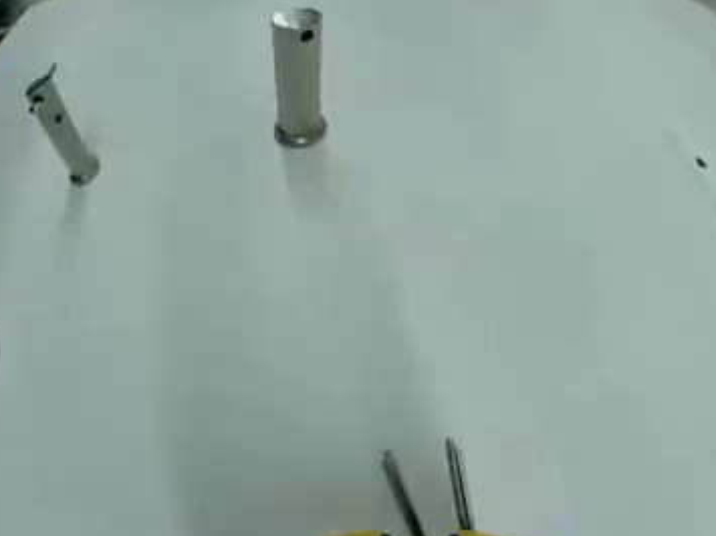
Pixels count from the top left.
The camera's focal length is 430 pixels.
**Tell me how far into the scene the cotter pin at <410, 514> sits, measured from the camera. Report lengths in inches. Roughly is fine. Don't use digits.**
Five inches

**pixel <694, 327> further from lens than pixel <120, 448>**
Yep

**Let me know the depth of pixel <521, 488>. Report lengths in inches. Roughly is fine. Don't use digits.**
Five inches

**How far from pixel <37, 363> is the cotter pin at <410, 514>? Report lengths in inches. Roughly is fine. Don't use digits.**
Six inches

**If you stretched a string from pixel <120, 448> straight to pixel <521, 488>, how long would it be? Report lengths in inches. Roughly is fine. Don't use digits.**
Six inches

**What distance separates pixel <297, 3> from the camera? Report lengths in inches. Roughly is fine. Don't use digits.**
Eleven inches

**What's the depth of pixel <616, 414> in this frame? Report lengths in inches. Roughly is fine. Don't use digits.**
Five inches

